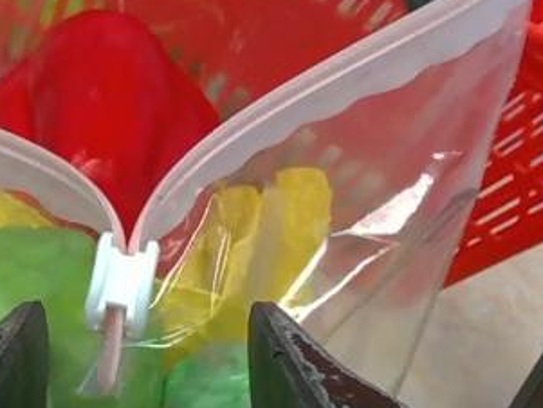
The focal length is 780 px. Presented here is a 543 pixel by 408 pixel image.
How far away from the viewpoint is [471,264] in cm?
49.8

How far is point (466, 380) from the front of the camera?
571mm

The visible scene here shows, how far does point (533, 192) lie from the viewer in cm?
44.3

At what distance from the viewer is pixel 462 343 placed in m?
0.59

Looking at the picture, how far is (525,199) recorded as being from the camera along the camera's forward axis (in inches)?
17.59

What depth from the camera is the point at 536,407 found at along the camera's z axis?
1.348 ft

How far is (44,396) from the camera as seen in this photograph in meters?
0.14
